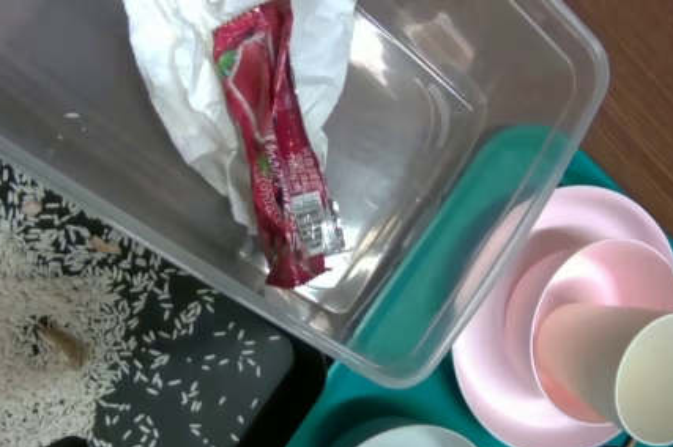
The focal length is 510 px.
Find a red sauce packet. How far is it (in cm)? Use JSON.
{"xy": [300, 230], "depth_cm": 26.9}
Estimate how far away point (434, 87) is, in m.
0.317
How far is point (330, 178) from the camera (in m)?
0.307
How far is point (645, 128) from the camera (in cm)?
37.1
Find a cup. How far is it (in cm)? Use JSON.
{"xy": [632, 356], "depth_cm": 27.1}
